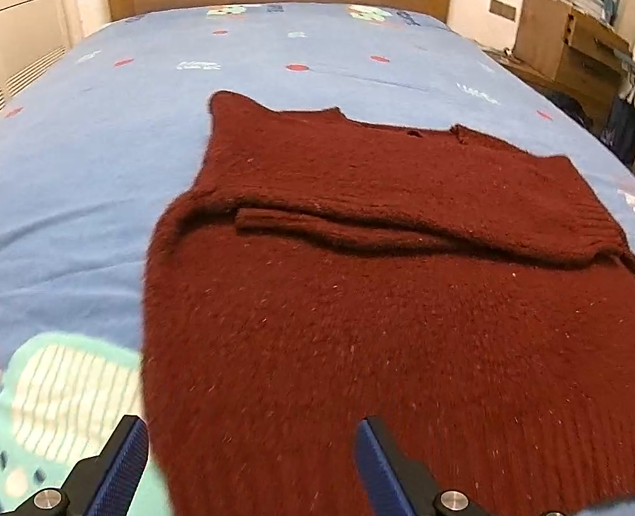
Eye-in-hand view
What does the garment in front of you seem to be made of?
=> It seems to be made of a knitted, wool-like yarn.
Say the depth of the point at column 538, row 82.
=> 153.3 cm
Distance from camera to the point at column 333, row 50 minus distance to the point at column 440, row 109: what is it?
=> 20.8 cm
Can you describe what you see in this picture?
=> A dark red knitted garment lies partly folded on a bed with a blue patterned cover, with wooden furniture in the background and my two gripper fingers at the bottom edge.
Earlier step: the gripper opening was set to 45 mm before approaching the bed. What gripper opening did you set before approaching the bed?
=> I set the gripper opening to 45 mm.
